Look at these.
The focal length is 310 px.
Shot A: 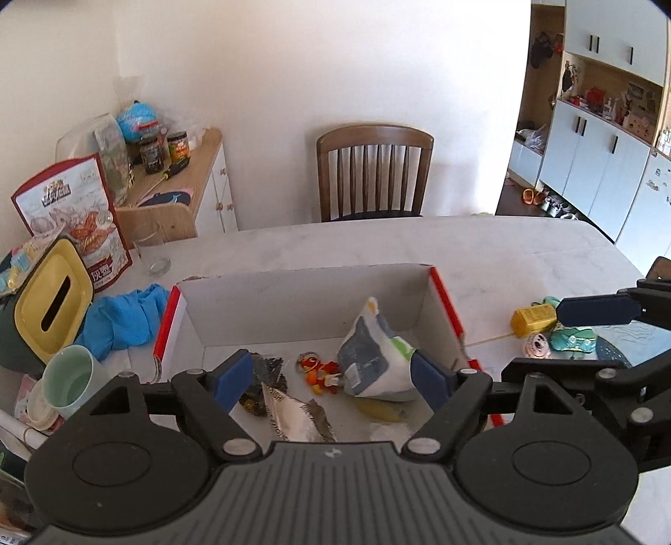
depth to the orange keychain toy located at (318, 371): 0.336 meters.
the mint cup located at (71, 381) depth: 0.276 meters.
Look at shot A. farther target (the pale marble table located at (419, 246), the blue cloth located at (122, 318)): The pale marble table.
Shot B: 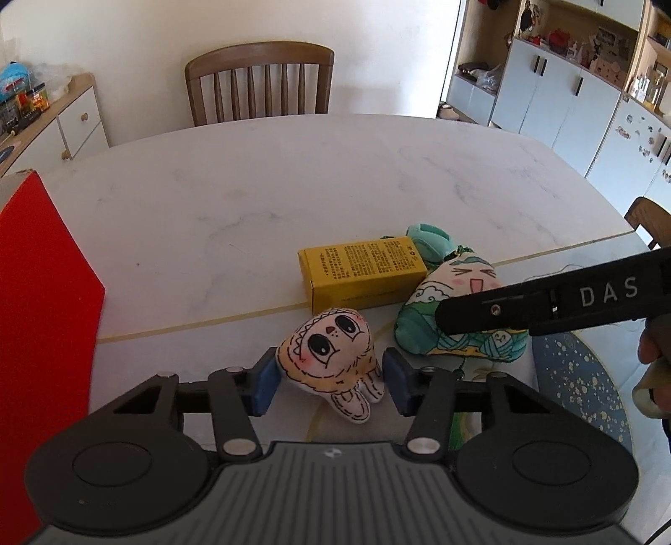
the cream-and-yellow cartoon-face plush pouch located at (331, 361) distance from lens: 0.135 meters.
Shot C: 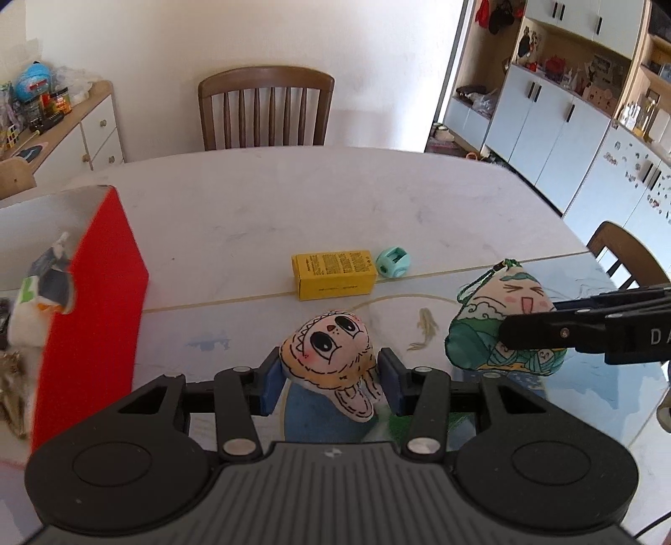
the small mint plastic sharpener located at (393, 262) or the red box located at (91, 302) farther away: The small mint plastic sharpener.
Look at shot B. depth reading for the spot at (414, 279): 0.185 meters.
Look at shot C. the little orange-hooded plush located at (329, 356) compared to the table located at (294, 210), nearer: The little orange-hooded plush.
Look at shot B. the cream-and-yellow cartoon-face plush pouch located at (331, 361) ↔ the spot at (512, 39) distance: 2.684 meters.
